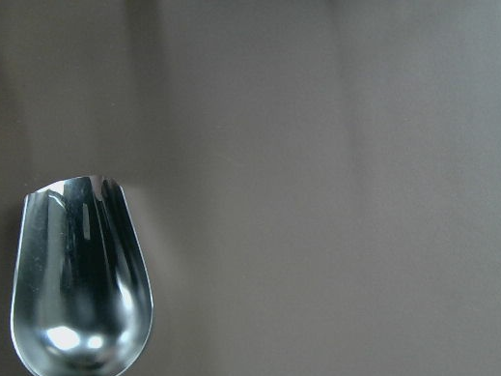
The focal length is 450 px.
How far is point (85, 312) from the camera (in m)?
0.313
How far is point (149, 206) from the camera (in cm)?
33.4
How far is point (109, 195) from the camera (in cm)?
32.2
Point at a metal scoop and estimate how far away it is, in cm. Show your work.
Location: (81, 300)
Opposite edges: (12, 312), (151, 325)
Span in pixels = sqrt((151 - 12)**2 + (325 - 312)**2) = 140 px
Physical span ~ 9.3 cm
Distance = focal length * physical span / span in pixels = 450 * 9.3 / 140 = 29.9 cm
